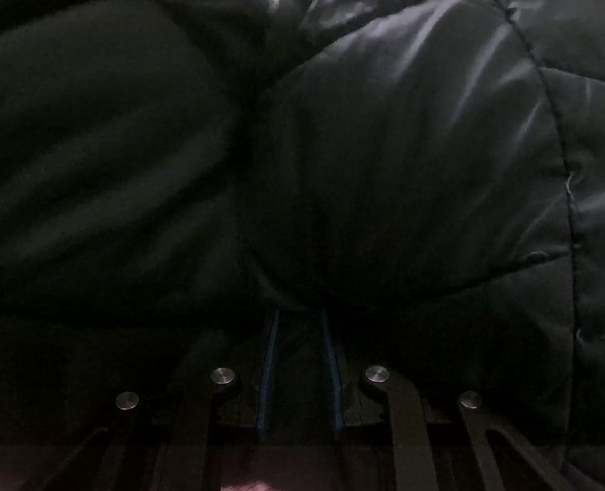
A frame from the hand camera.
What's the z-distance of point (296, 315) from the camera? 11.0 cm
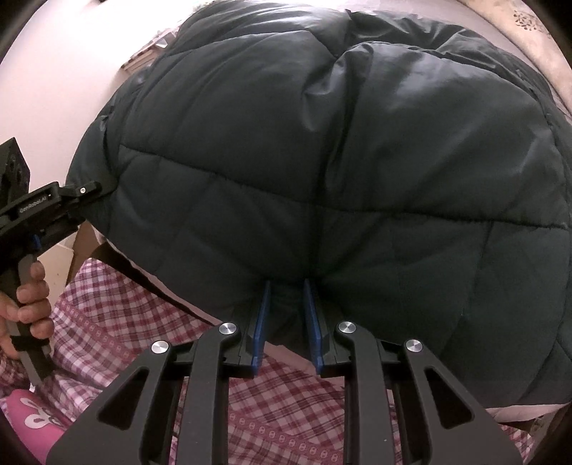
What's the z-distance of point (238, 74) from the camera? 9.2 cm
